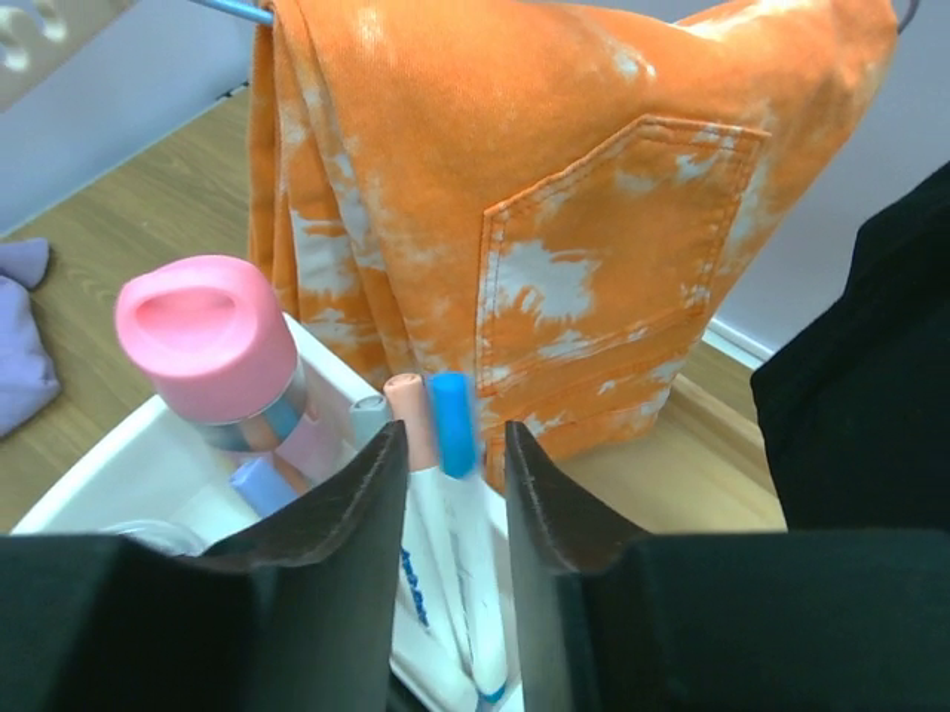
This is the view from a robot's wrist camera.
Which side of the fingers is the blue cap at (466,451) on, and how far over? Answer in cm. Answer in JSON. Count right as positive.
Answer: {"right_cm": 0.3}
For alignment with the white plastic divided tray at (150,470), what lateral step should the arm take? Answer in cm. Answer in JSON. Positive means right.
Answer: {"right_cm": -12.4}
What is the distance that the fingertips are from the white pen at (463,488)? Answer in cm. Answer in JSON.
Answer: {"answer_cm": 1.8}
8 centimetres forward along the gripper axis — would that still leave it short of the white plastic divided tray at (150,470)? Answer in JSON.
Answer: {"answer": false}
